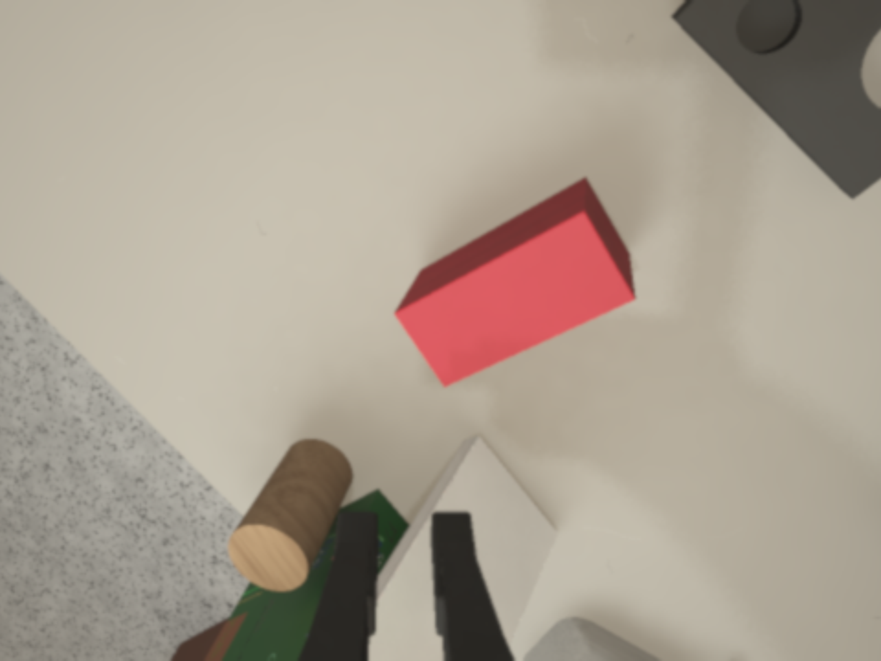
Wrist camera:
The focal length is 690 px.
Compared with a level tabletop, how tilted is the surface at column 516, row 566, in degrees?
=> 70
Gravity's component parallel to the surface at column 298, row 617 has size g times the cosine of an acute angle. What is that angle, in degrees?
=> 0
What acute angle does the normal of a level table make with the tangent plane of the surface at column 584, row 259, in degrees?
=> 90
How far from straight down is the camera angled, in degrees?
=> 28
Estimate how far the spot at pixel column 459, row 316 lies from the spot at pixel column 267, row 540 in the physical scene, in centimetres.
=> 12.6
